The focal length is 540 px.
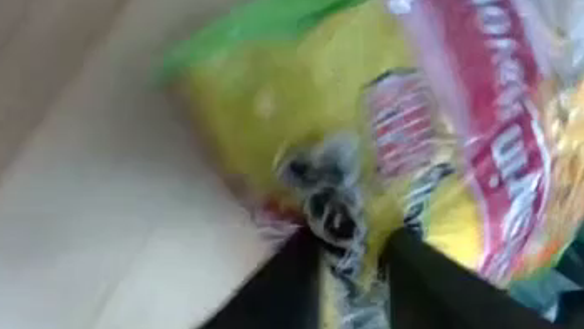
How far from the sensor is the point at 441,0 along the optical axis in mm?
108

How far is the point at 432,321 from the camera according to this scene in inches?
2.93

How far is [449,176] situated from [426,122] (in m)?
0.013

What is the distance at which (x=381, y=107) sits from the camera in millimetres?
103

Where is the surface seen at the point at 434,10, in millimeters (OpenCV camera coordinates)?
(29, -31, 107)

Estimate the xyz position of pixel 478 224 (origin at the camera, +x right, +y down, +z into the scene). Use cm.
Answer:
(4.0, 1.3, 11.5)

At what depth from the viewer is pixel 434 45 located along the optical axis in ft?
0.352

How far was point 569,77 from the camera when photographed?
0.125 m

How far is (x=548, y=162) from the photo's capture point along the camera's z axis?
4.93 inches

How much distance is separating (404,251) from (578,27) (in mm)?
75

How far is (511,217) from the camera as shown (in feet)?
0.396

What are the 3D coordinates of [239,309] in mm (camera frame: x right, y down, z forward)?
(-7, 19, 71)

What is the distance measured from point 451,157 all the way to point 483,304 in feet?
0.145

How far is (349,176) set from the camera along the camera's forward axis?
0.331 ft

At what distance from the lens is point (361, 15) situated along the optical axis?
10.3cm
